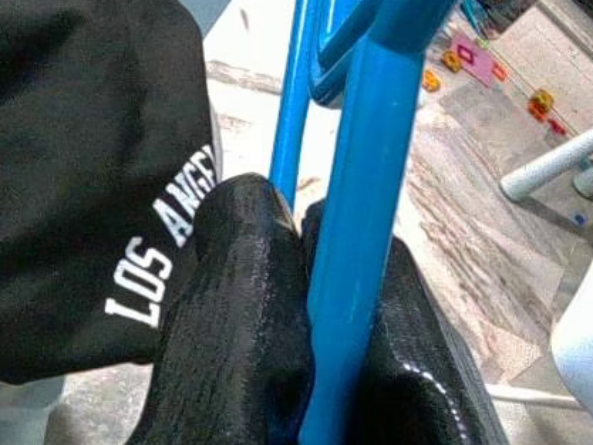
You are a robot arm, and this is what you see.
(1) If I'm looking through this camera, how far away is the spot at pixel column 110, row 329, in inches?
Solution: 9.5 in
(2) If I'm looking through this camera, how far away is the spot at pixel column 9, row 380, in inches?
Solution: 8.6 in
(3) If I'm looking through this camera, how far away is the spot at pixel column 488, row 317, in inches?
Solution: 53.1 in
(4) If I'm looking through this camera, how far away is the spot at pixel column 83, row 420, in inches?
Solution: 30.2 in
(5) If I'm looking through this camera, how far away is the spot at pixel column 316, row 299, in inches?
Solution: 2.6 in
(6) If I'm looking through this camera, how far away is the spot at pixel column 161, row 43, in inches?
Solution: 11.9 in
